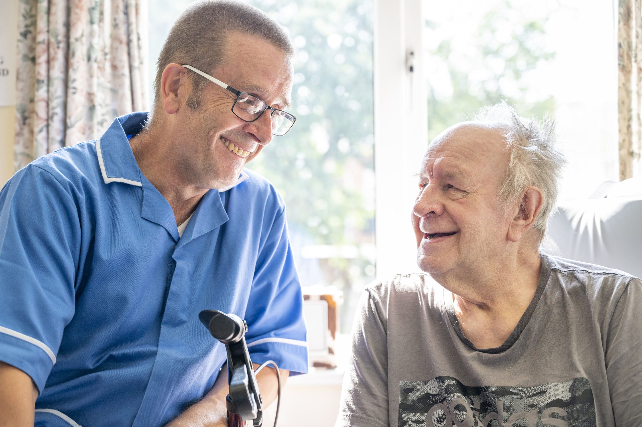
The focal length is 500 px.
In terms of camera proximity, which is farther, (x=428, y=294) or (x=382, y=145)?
(x=382, y=145)

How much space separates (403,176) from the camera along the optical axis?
252cm

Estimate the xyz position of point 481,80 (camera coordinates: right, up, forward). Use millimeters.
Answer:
(808, 672, 2535)

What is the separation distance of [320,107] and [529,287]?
61.9 inches

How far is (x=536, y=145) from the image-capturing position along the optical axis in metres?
1.30

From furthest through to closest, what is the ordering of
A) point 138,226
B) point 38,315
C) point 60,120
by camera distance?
point 60,120
point 138,226
point 38,315

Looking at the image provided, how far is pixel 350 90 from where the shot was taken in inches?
102

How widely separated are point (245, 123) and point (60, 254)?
20.3 inches

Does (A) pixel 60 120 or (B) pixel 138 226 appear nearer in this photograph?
(B) pixel 138 226

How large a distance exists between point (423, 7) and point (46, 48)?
1789mm

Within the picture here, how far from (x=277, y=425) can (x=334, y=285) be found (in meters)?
0.73

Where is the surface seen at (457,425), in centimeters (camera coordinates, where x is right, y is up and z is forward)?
(31, -49, 116)

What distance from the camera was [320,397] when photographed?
7.22ft

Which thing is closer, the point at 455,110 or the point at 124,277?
the point at 124,277

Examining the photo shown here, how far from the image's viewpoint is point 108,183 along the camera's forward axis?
46.9 inches

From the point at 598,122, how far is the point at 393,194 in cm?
107

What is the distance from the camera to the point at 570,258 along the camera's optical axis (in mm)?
1650

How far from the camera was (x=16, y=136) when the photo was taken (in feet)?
7.34

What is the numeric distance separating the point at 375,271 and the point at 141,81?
145 centimetres

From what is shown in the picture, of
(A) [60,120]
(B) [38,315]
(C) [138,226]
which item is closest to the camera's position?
(B) [38,315]

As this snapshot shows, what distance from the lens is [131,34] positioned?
2289 mm

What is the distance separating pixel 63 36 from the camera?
222 centimetres

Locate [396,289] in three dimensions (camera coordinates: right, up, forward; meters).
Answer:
(0.21, -0.21, 1.39)
